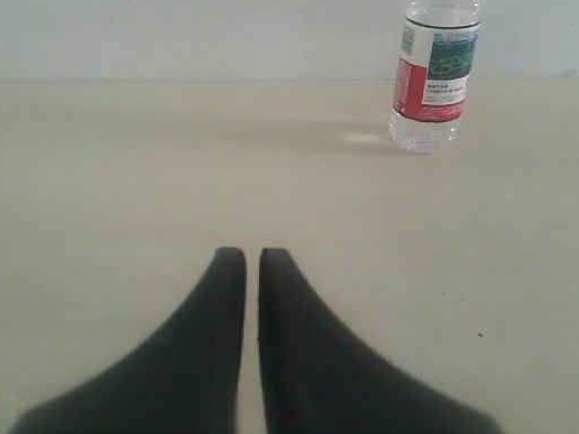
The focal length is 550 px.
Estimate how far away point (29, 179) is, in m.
0.500
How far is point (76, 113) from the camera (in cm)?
61.3
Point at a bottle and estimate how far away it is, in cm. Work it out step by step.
Location: (440, 30)
Edge pixels: (404, 28), (476, 38)
Size in pixels = √((476 - 404)² + (38 - 28)²) = 73 px
Physical size ≈ 6.1 cm
Depth = focal length · physical size / size in pixels = 550 · 6.1 / 73 = 46.0 cm
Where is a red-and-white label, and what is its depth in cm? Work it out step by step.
Location: (438, 55)
Edge pixels: (427, 122), (441, 28)
Size in pixels = √((441 - 427)² + (122 - 28)²) = 95 px
Physical size ≈ 8.5 cm
Depth = focal length · physical size / size in pixels = 550 · 8.5 / 95 = 49.2 cm
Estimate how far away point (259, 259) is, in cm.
10.5
